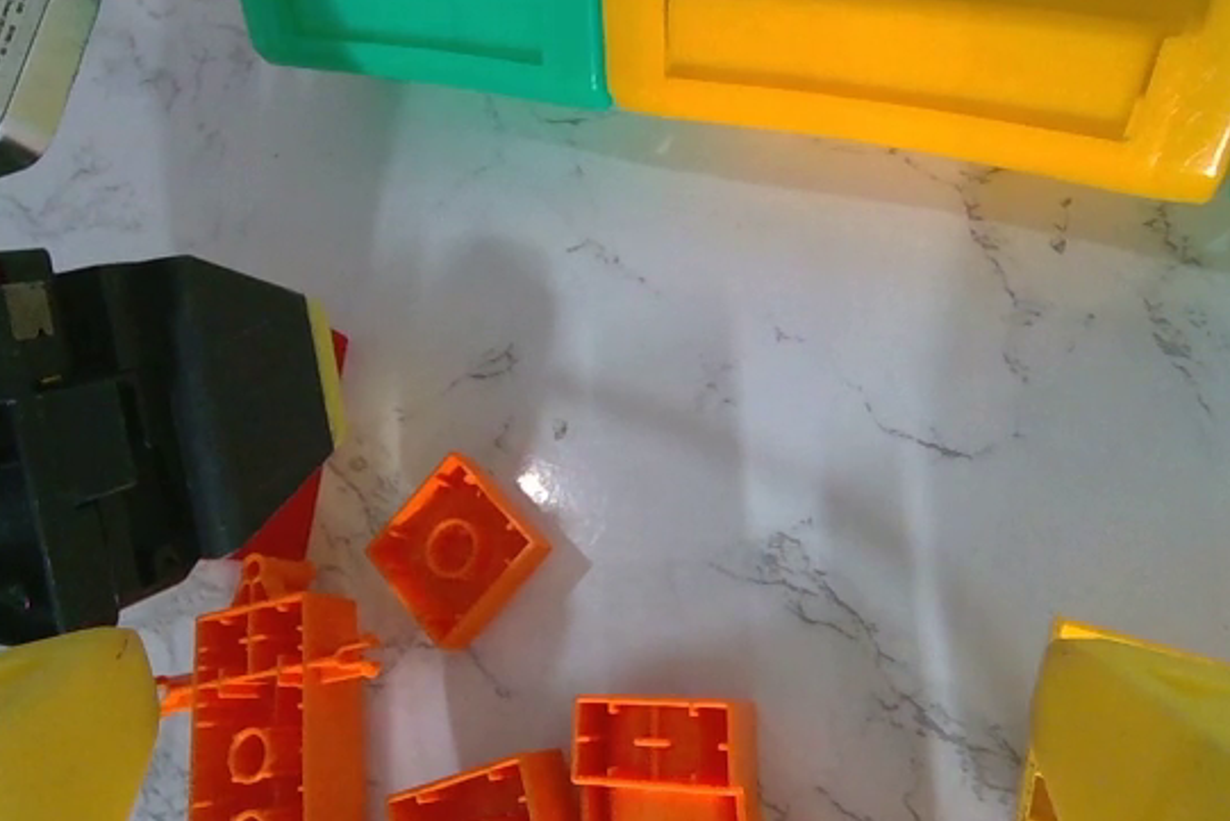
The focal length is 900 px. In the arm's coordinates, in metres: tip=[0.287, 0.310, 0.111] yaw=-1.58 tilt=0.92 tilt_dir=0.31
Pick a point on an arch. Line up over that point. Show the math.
Arch: at (662, 785)
Going straight down, the gripper lands at: (780, 710)
Error right in the image ≈ -0.019 m
Error up in the image ≈ -0.013 m
Image right, in the arm's axes = (cos(yaw), sin(yaw)) = (cos(-1.58), sin(-1.58)) = (-0.009, -1.000)
Image up, in the arm's axes = (-sin(yaw), cos(yaw)) = (1.000, -0.009)
Move = error right × image right + error up × image up = -0.019 × (-0.009, -1.000) + (-0.013) × (1.000, -0.009) = (-0.013, 0.019) m
Goal = tip + move = (0.287, 0.310) + (-0.013, 0.019) = (0.274, 0.329) m
Length of the move = √((-0.013)² + 0.019²) = 0.023 m
Lined up already (within 0.02 m)? 0.023 ≥ 0.02, so no
